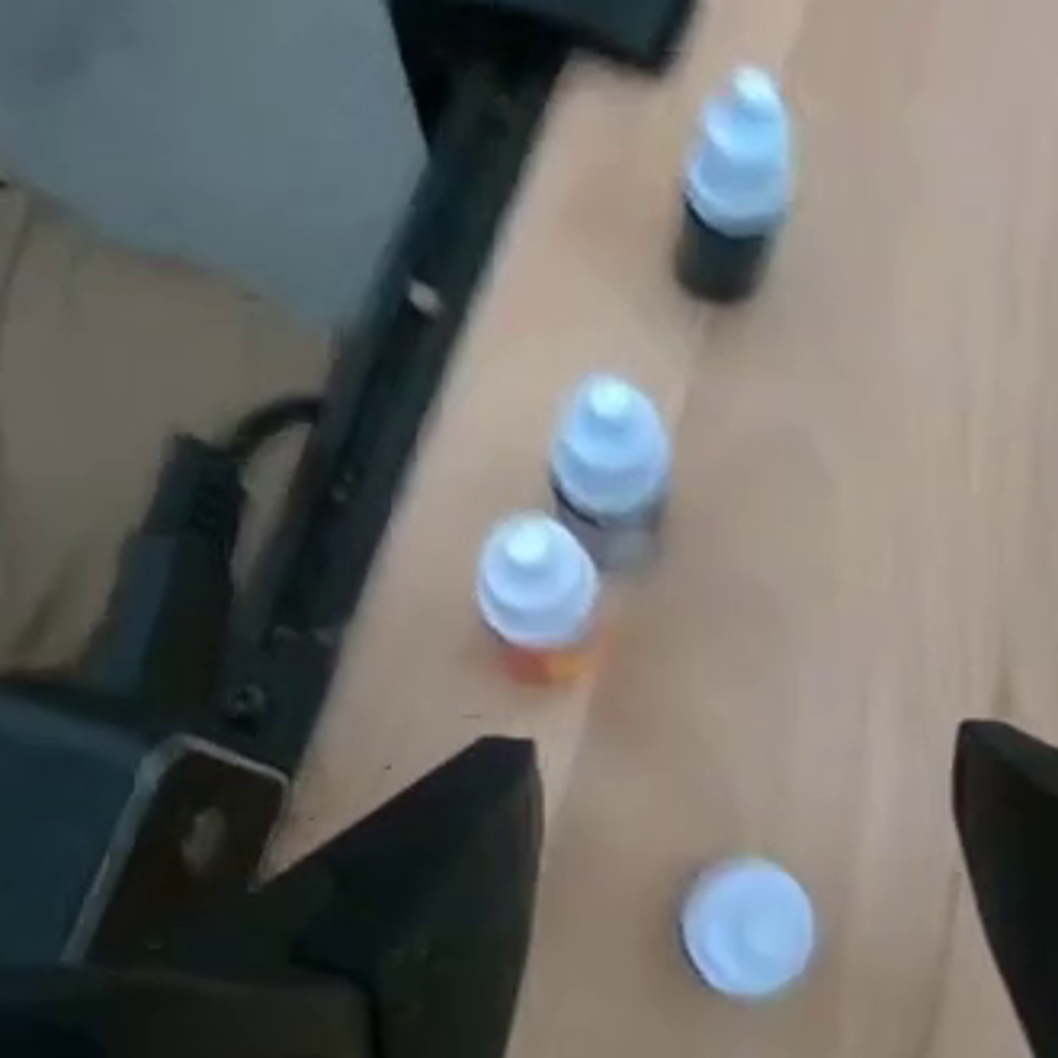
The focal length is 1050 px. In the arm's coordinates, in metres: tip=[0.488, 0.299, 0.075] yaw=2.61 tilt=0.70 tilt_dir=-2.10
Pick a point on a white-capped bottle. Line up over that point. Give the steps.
White-capped bottle: pixel (745, 924)
Going straight down, the gripper lands at: (719, 825)
Offset right in the image ≈ 0.000 m
Offset up in the image ≈ -0.016 m
Image right, in the arm's axes = (cos(yaw), sin(yaw)) = (cos(2.61), sin(2.61)) = (-0.862, 0.507)
Image up, in the arm's axes = (-sin(yaw), cos(yaw)) = (-0.507, -0.862)
Move = offset right × image right + offset up × image up = 0.000 × (-0.862, 0.507) + (-0.016) × (-0.507, -0.862) = (0.008, 0.014) m
New position = tip + move = (0.488, 0.299) + (0.008, 0.014) = (0.496, 0.313) m
Length of the move = √(0.008² + 0.014²) = 0.016 m
Lined up to begin with (within 0.02 m)? 0.016 < 0.02, so yes
